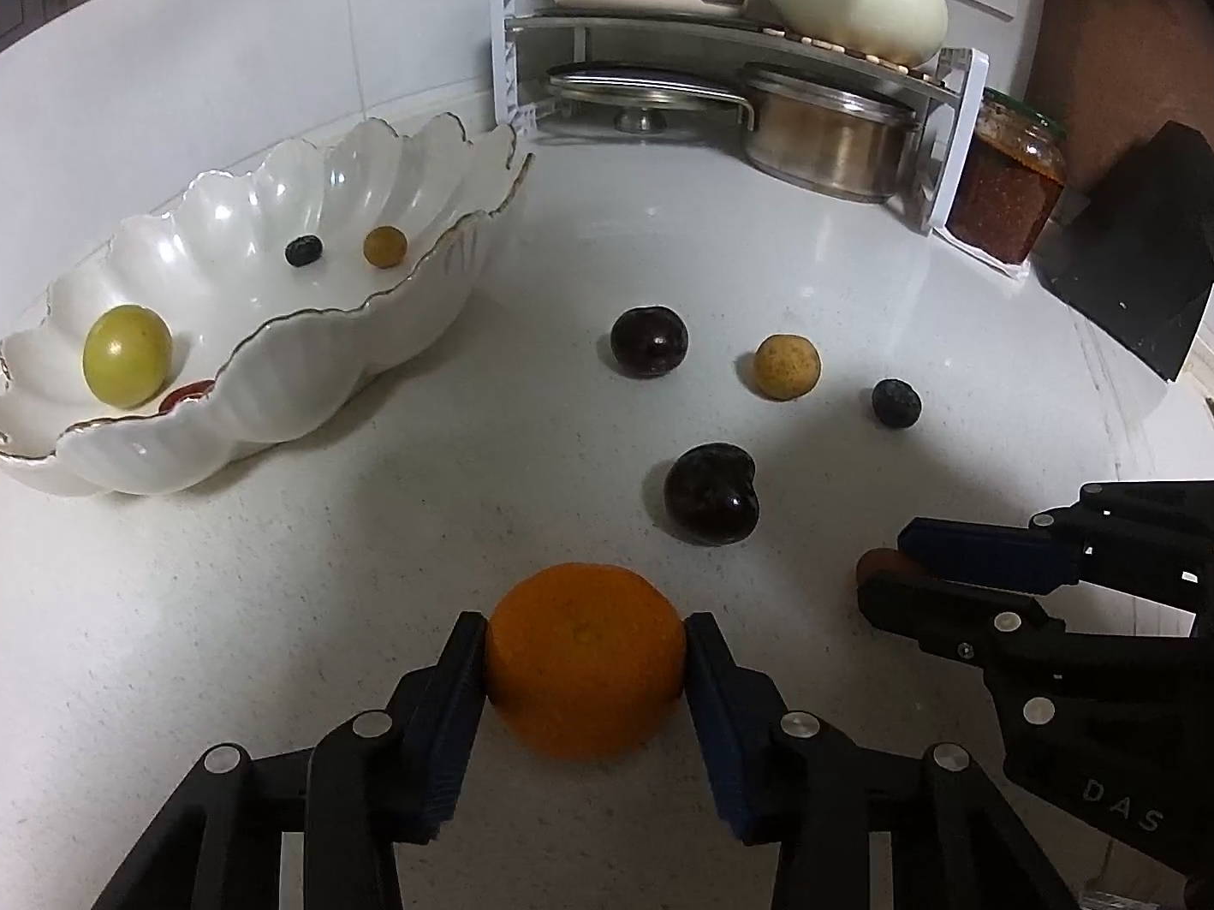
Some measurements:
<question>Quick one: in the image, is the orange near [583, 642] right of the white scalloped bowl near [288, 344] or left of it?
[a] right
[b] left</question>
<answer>a</answer>
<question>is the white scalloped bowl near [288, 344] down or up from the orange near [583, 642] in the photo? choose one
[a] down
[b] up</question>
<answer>b</answer>
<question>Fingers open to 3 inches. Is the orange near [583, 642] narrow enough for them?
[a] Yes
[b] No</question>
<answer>a</answer>
